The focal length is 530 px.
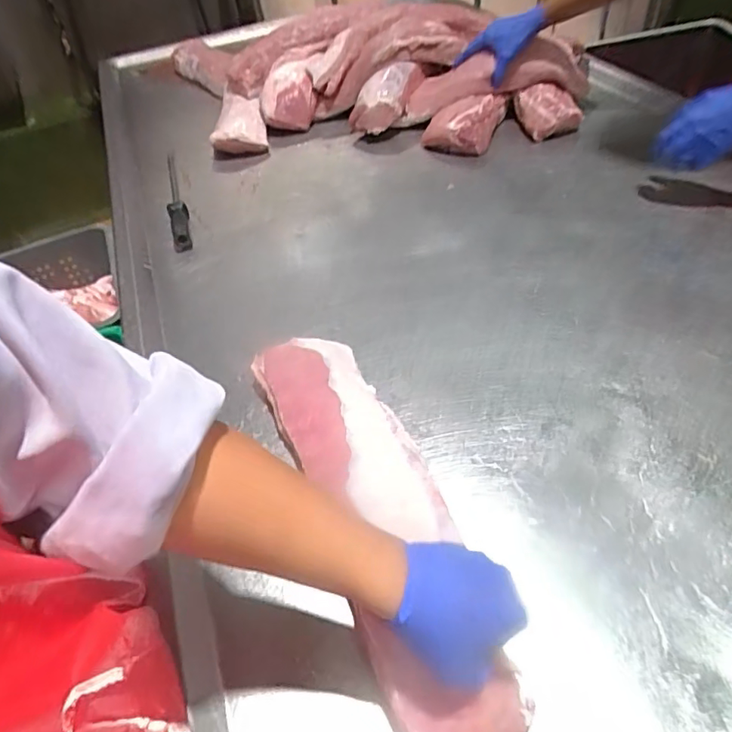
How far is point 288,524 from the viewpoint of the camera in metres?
0.33

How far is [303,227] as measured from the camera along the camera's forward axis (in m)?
1.00

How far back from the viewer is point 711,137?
2.916 feet

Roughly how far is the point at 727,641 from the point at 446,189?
86.0 centimetres

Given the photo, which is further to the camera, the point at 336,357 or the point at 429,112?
the point at 429,112

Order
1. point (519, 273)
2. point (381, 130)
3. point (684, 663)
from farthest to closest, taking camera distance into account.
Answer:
point (381, 130), point (519, 273), point (684, 663)

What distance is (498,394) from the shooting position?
67.1 centimetres

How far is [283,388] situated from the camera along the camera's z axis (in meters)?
0.66

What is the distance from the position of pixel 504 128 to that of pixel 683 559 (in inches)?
42.69

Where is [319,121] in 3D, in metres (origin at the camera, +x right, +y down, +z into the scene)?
(-0.118, -0.616, 1.339)

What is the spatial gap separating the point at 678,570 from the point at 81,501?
0.52 meters

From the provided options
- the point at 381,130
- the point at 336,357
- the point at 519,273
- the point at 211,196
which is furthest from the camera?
the point at 381,130

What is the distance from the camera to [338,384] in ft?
2.13

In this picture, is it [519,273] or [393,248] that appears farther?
[393,248]

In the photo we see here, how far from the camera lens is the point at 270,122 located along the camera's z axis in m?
1.28

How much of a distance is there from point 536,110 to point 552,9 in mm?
252

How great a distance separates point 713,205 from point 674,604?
2.548ft

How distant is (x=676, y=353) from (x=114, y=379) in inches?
26.53

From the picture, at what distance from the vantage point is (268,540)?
0.32 m

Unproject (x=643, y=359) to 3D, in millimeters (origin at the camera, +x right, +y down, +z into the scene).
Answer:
(360, -8, 688)

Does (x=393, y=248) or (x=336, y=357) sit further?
(x=393, y=248)

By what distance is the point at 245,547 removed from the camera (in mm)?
327

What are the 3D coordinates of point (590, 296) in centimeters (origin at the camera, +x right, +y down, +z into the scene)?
(33.2, -10.3, 78.7)
